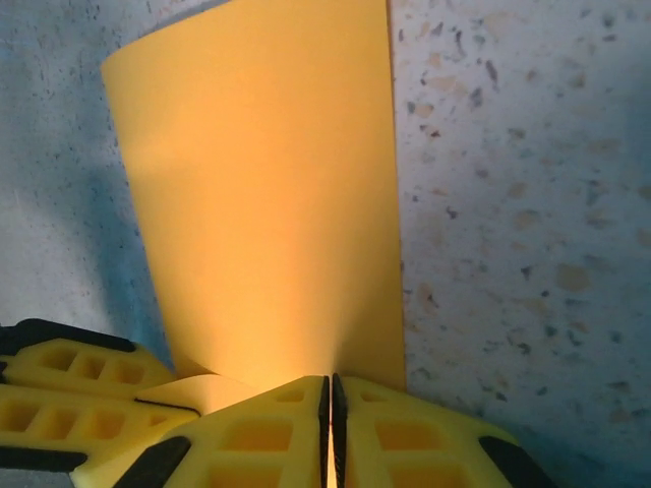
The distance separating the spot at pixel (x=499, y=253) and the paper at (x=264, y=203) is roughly 0.055 meters.
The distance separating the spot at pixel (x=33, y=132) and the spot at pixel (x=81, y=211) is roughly 0.074 meters.
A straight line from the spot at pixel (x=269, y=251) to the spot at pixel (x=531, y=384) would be 0.063 meters long.
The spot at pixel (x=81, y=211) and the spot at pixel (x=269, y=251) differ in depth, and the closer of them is the spot at pixel (x=269, y=251).
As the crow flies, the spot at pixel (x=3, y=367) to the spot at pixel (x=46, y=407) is 0.021 meters.
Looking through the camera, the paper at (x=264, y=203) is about 0.096 meters away.
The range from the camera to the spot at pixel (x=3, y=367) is 0.122 meters.
